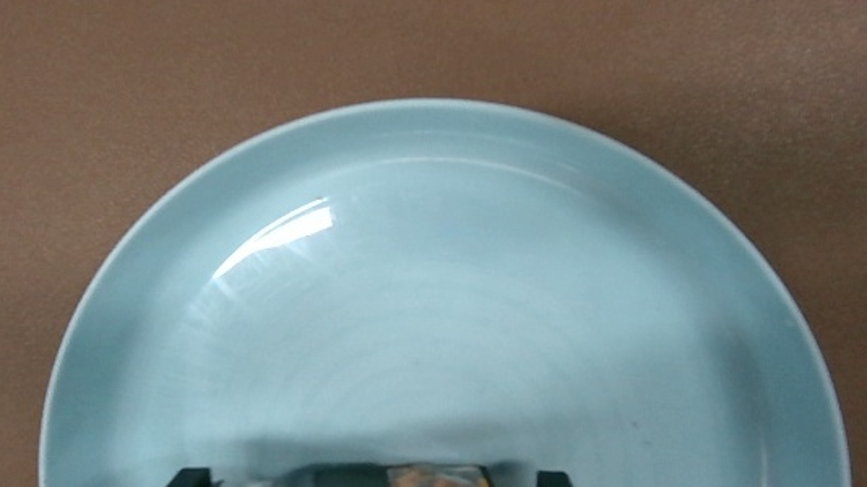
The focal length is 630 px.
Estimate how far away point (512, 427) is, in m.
0.157
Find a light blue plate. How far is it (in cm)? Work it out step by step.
Location: (401, 280)
Edge pixels: (85, 295), (842, 428)
Apparent size = √((842 - 85)² + (428 - 295)²) = 769 px
Real size ≈ 17.2 cm
Depth = focal length × real size / apparent size = 630 × 17.2 / 769 = 14.1 cm
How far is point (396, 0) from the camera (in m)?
0.151
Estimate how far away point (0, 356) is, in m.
0.169
